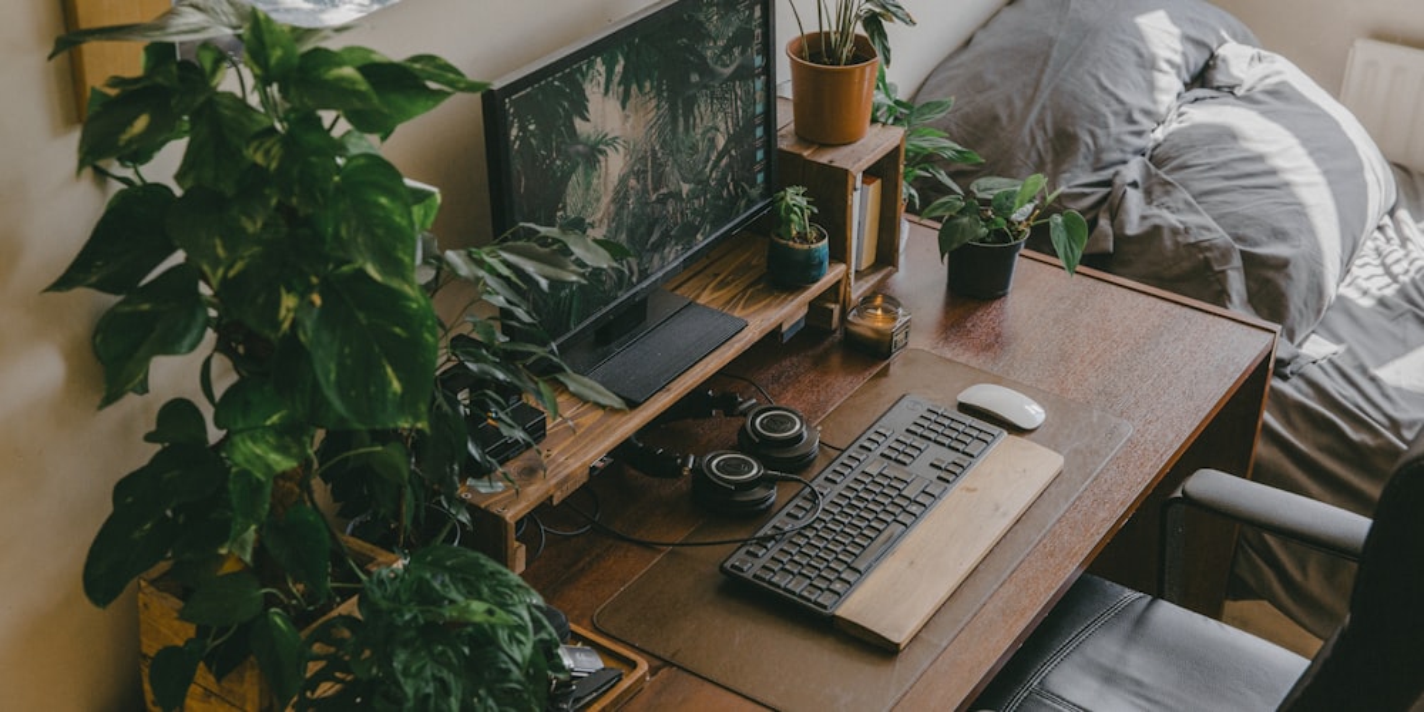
est. length of the over-ear headphones (m):
0.24
distance camera to the monitor stand at (655, 346) (m):
2.73
the terracotta plant pot at (832, 93) breadth (m):
0.14
estimated width of the over-ear headphones (m):
0.15
the over-ear headphones at (731, 467)–the monitor stand at (655, 346) distance (m):
0.17
